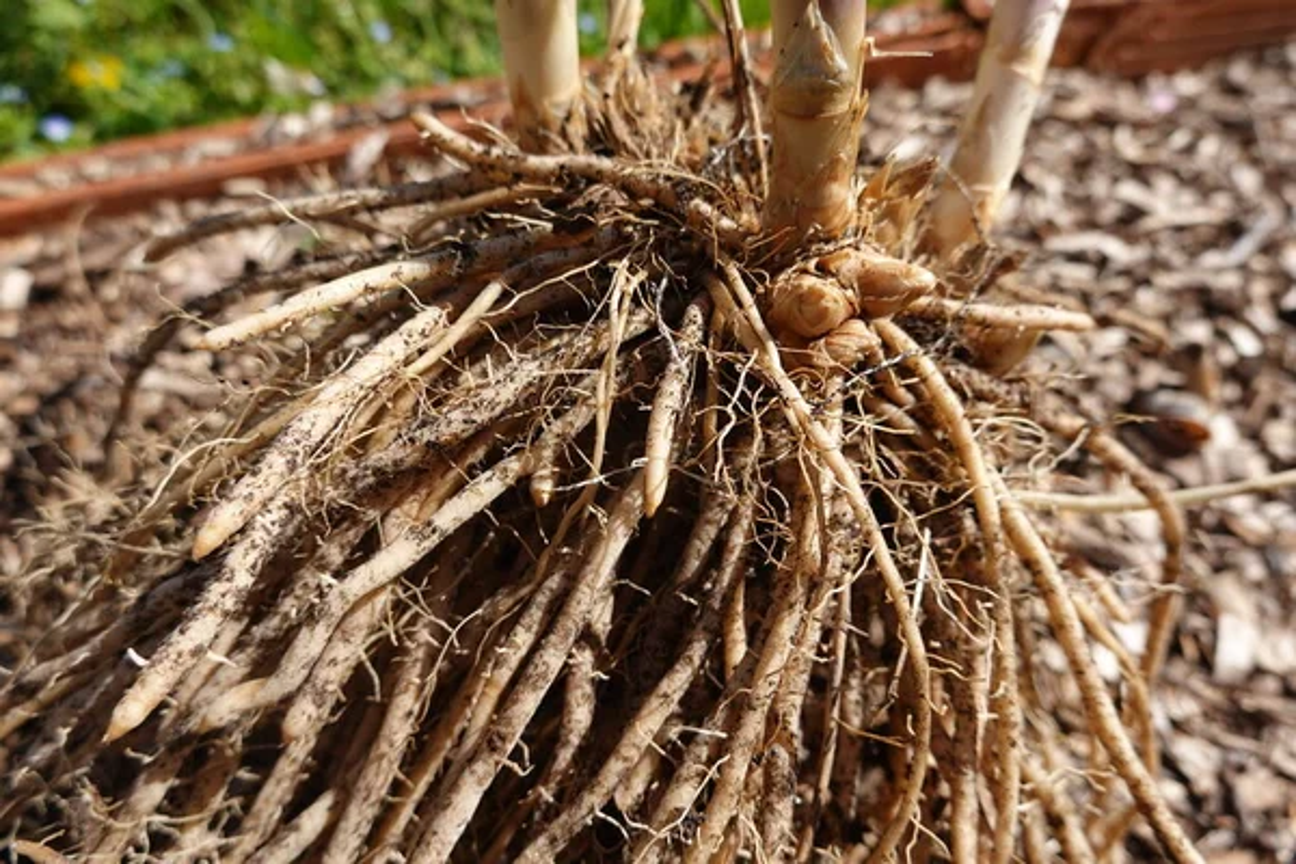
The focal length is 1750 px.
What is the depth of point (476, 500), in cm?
43.2
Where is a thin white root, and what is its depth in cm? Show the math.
Position in the image: (670, 407)
Edge pixels: (644, 515), (703, 297)
Size in the image = √((703 − 644)² + (515 − 297)²) = 226 px
Actual size ≈ 5.5 cm
Distance from the camera = focal length × actual size / size in the image = 1750 × 5.5 / 226 = 42.6 cm
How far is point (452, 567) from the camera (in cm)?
46.0
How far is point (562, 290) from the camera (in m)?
0.46
